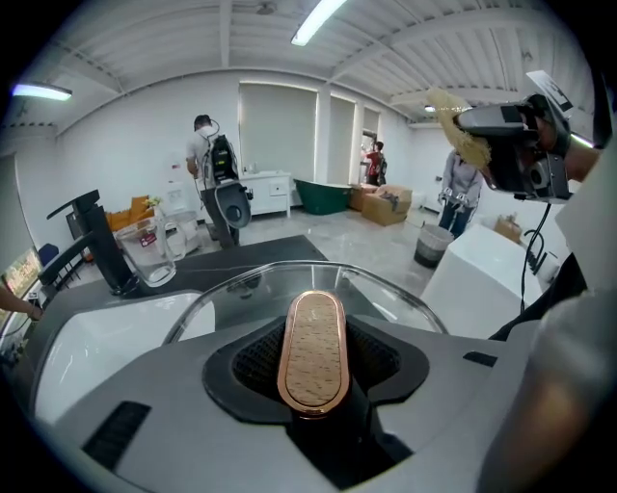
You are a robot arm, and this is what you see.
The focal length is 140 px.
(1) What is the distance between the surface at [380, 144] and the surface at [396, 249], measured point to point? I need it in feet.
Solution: 8.7
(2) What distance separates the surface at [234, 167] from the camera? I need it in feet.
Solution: 4.0
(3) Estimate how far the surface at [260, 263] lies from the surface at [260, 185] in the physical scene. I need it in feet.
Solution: 7.4
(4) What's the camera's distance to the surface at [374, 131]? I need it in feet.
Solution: 10.1
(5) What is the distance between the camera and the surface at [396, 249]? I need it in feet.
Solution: 6.0
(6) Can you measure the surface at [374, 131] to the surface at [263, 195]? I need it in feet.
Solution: 11.0
